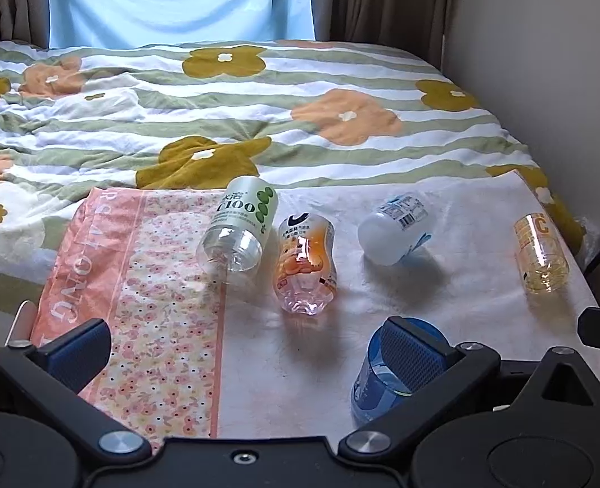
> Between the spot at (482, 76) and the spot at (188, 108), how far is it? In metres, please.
1.034m
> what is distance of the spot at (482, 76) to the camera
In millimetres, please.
1324mm
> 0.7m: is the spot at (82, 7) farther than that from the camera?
Yes
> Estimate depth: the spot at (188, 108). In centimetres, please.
103.6cm
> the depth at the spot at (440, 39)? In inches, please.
59.3in
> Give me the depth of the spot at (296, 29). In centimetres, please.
164.6cm
